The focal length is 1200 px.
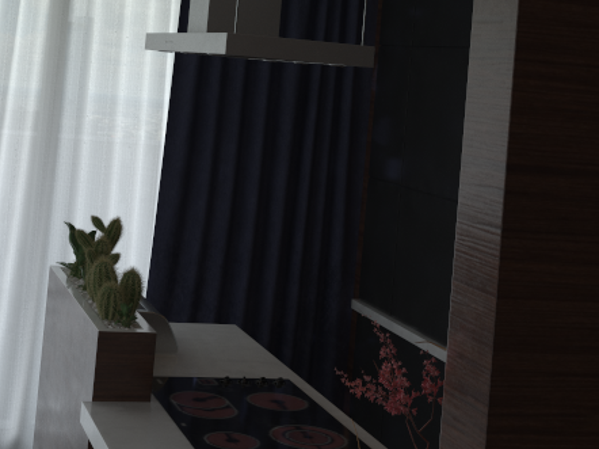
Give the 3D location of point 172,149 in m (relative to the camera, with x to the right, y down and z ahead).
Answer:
(-0.56, -0.32, 5.32)

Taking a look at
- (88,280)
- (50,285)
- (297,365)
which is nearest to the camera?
(88,280)

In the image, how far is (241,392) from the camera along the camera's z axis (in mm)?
3870

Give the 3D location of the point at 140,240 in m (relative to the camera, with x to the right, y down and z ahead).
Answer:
(-0.71, 0.07, 5.41)

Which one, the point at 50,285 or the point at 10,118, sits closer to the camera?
the point at 50,285

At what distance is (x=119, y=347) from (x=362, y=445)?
747 millimetres

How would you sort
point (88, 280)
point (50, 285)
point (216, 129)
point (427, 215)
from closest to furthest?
point (88, 280) → point (50, 285) → point (427, 215) → point (216, 129)

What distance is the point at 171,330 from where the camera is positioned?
13.9 ft

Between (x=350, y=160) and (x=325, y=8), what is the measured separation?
715mm

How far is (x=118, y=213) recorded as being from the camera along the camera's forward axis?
17.6 ft

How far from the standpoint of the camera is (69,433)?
3915 millimetres

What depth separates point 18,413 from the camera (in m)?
5.34

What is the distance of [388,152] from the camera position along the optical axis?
17.7 ft

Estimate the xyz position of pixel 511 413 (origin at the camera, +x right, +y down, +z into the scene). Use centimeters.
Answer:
(24, 21, 144)

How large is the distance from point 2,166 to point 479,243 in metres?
4.02

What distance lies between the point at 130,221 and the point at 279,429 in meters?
2.03

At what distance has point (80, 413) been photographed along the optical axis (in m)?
3.76

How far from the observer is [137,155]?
5.34 meters

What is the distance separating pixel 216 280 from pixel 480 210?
13.3 ft

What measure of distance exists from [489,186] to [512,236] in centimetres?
6

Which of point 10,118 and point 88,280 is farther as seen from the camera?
point 10,118

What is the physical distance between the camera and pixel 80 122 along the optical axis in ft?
17.2

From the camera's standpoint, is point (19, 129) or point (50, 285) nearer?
point (50, 285)
